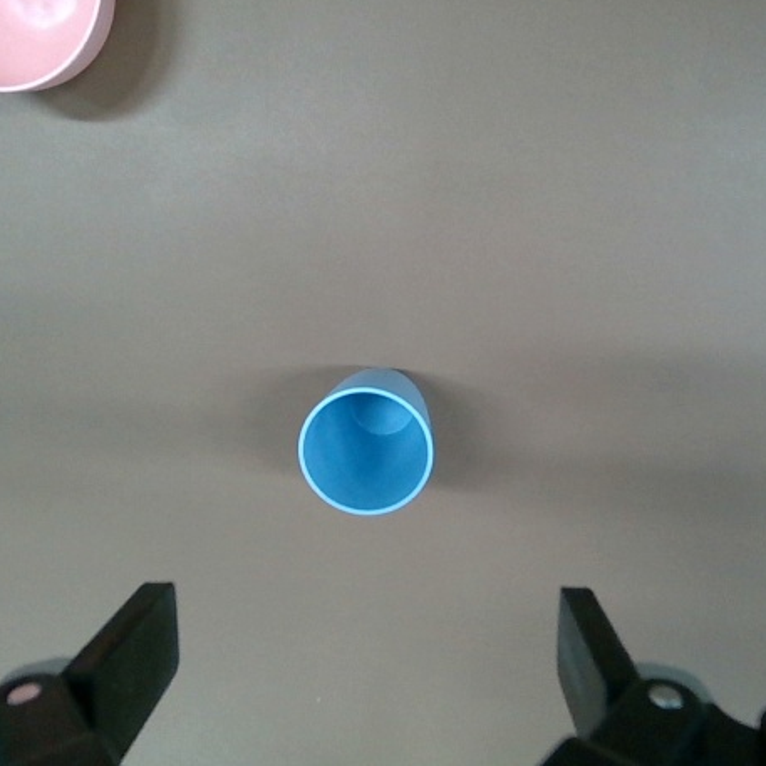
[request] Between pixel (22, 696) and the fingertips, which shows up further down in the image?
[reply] Pixel (22, 696).
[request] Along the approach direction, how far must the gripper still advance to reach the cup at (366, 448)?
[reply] 0.297 m.
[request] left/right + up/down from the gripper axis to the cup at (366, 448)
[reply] 0.022 m left / 0.033 m down.
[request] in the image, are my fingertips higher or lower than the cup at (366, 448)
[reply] Lower.
